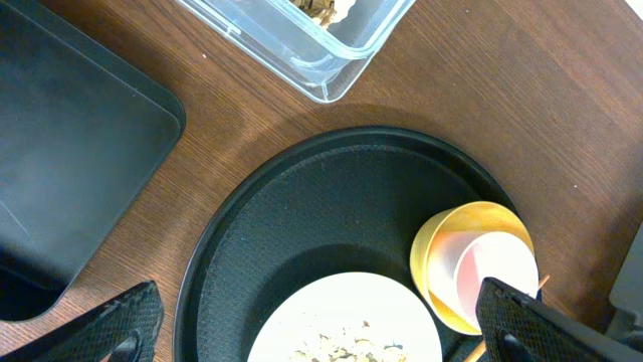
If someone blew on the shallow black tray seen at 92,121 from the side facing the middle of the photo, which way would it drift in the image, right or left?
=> left
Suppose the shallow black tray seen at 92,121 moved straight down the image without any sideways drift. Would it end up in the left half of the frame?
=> yes
